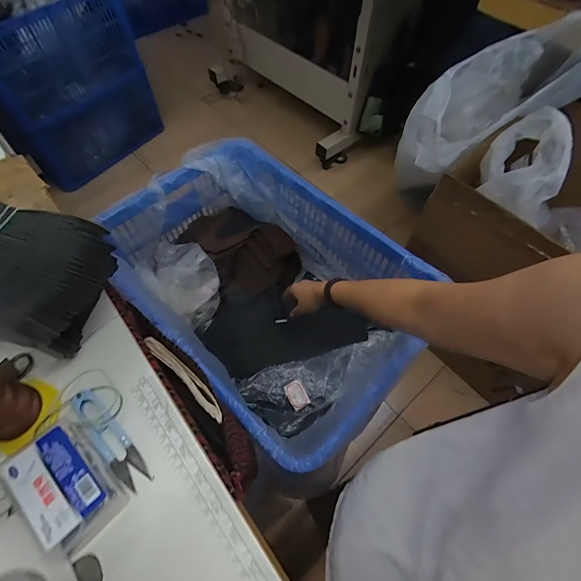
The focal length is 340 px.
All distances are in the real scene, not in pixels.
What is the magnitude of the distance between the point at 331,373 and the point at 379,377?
0.212 metres

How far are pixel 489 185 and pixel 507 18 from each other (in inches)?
17.49

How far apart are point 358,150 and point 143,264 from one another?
125.2 centimetres

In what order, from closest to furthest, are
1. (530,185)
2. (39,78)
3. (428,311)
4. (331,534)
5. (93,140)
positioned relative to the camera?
(428,311) < (331,534) < (530,185) < (39,78) < (93,140)

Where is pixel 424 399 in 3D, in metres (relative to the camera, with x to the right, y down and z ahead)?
(0.415, 0.336, 1.059)

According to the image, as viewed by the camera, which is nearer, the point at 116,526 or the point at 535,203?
the point at 116,526

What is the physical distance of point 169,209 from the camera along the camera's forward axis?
756mm

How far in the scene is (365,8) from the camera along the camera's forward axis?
3.495ft

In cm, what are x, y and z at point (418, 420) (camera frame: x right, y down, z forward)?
(38.8, 39.6, 104.0)

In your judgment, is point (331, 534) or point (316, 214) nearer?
point (331, 534)

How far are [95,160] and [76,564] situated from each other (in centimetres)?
158.9

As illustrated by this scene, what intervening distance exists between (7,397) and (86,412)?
2.31 inches

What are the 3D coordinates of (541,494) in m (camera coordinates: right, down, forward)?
(0.165, 0.134, 0.226)

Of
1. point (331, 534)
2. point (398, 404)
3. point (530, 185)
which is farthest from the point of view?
point (398, 404)

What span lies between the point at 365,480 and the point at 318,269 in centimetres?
49.1

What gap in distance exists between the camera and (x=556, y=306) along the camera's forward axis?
0.755 feet

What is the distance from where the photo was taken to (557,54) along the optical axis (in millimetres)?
712

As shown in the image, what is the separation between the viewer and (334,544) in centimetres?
42.3

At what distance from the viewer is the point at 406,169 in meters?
0.921

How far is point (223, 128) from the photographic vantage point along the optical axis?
1.703 meters

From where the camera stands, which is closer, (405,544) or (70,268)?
(70,268)

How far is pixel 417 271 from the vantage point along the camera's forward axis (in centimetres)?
61.7

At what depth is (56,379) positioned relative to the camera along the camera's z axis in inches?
12.82
